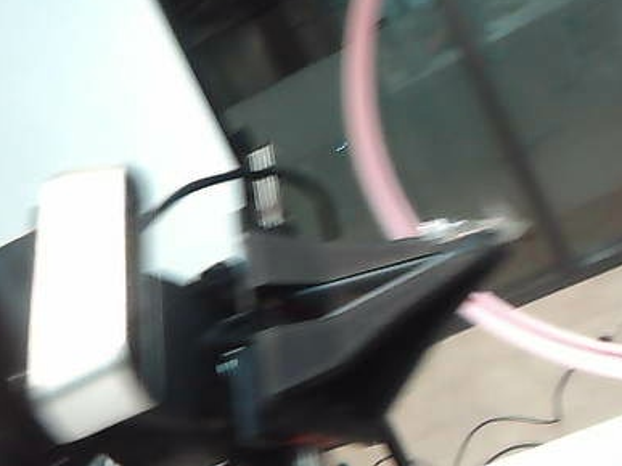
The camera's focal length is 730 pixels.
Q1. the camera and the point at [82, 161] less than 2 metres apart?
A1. yes

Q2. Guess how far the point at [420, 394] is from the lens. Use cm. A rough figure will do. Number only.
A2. 255

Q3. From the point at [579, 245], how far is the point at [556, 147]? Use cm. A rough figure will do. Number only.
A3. 39

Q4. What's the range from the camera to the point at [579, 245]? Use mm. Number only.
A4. 2806

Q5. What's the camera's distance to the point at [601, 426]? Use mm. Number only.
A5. 730

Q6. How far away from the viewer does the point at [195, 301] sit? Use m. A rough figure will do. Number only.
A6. 0.26

